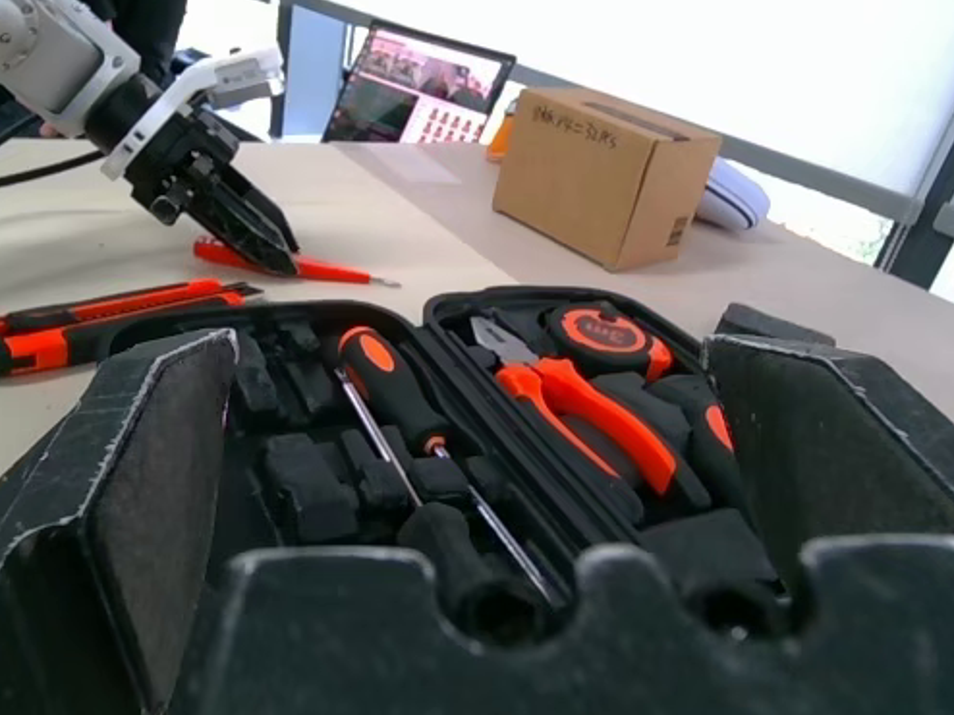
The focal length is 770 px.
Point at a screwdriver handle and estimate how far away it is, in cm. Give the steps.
Position in the image: (373, 364)
Edge pixels: (370, 405), (414, 375)
Span in pixels = √((414 - 370)² + (405 - 375)²) = 53 px
True span ≈ 2.4 cm
Distance from the camera = focal length · true span / span in pixels = 770 · 2.4 / 53 = 34.9 cm
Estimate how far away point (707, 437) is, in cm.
32.0
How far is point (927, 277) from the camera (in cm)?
77.8
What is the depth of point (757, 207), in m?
0.692
